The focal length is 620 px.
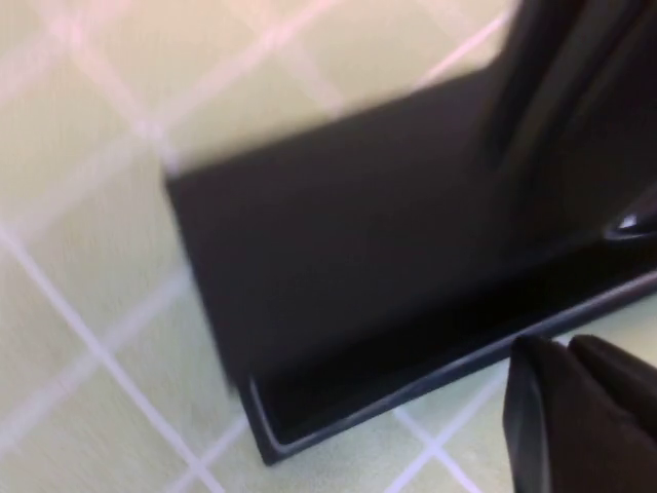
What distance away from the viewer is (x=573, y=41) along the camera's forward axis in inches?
3.11

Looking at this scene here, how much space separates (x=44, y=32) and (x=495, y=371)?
176 mm

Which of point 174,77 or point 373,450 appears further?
point 174,77

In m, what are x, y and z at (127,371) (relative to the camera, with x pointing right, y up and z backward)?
(-0.055, -0.033, -0.174)

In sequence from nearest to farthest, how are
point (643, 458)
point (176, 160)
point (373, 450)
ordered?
point (643, 458) < point (373, 450) < point (176, 160)

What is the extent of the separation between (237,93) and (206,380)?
91 millimetres

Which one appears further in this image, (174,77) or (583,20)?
(174,77)

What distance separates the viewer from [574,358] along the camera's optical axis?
0.101 meters

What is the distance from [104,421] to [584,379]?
128mm

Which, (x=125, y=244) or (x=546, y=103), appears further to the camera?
(x=125, y=244)

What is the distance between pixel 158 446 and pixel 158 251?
5.5cm

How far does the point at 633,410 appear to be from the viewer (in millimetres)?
84

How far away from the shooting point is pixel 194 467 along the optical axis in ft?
0.551

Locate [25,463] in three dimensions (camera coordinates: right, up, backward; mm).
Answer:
(-80, -56, -167)

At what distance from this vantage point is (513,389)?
0.350 ft

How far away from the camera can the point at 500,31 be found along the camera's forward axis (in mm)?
215

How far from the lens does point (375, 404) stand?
0.150 meters

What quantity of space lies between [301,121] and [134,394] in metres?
0.097

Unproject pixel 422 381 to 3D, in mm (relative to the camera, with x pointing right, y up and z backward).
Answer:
(24, -31, -152)

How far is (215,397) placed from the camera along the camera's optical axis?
0.173 meters

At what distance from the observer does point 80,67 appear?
0.652 feet

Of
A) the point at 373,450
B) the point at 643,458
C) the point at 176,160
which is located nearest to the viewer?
the point at 643,458

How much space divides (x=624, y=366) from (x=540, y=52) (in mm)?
51
